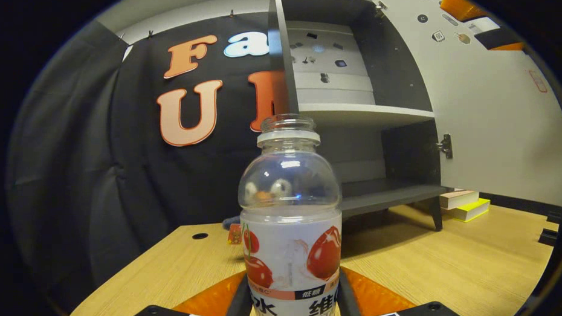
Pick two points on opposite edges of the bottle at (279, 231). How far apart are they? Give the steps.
Physical size ≈ 5.3 cm
Edge pixels: (242, 231), (340, 231)
Size in pixels = 340 - 242 = 98 px
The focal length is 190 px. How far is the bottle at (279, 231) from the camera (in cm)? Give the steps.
Depth = focal length × physical size / size in pixels = 190 × 5.3 / 98 = 10.3 cm
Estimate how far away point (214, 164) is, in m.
0.725
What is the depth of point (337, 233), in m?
0.101
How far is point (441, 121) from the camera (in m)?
0.328
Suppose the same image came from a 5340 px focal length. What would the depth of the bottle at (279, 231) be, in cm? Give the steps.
Depth = focal length × physical size / size in pixels = 5340 × 5.3 / 98 = 288.8 cm
